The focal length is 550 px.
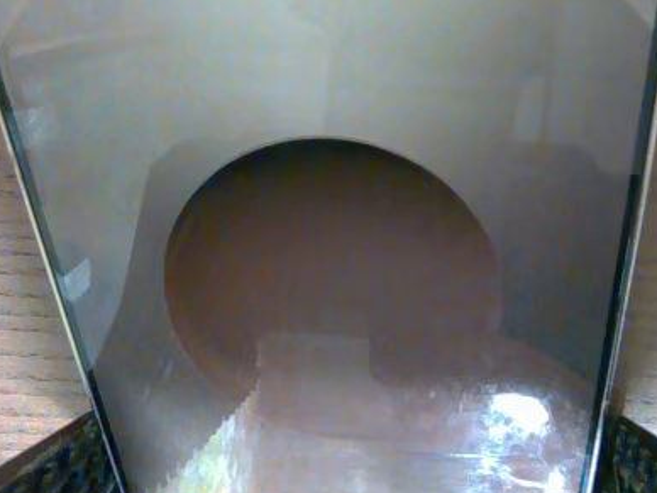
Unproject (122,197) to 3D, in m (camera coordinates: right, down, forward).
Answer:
(-0.028, -0.007, 0.078)

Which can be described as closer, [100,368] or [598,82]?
[598,82]

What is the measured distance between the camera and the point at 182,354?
0.285 ft

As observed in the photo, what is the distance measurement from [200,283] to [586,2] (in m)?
0.063

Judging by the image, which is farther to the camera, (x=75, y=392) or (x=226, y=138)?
(x=75, y=392)

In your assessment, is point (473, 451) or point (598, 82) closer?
point (598, 82)

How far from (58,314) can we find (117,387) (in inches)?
0.58

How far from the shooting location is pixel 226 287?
81mm

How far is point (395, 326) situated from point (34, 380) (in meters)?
0.062

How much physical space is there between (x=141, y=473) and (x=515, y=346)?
0.067 metres

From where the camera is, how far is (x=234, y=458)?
9.3 cm

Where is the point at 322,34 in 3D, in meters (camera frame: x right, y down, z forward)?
(-0.001, -0.025, 0.066)

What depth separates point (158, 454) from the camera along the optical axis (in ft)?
0.312

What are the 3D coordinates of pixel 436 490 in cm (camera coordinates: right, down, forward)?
(1.8, 4.2, 9.2)

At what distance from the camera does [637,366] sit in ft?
0.273

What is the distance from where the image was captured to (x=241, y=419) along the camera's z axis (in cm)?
9.0

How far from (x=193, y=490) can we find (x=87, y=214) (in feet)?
0.168

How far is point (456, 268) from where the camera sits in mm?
77

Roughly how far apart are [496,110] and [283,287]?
0.038m

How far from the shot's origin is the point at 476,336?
0.080 meters

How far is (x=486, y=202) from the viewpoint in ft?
0.237
